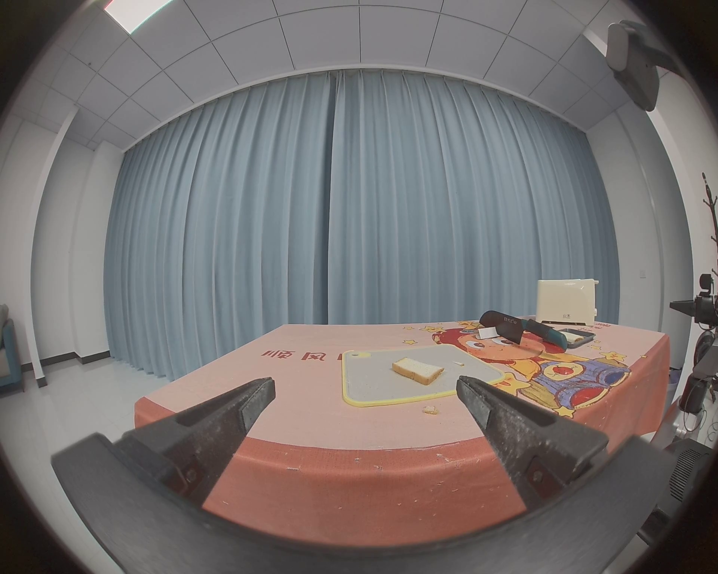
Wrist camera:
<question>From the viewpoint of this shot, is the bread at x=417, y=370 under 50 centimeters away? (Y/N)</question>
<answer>Y.</answer>
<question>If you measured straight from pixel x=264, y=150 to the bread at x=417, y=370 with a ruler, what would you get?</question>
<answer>About 172.0 centimeters.</answer>
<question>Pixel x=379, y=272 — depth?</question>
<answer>About 122.1 centimeters.</answer>
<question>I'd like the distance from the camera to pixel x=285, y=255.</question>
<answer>About 119.1 centimeters.</answer>
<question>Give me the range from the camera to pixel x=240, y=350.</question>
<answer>About 41.0 centimeters.</answer>
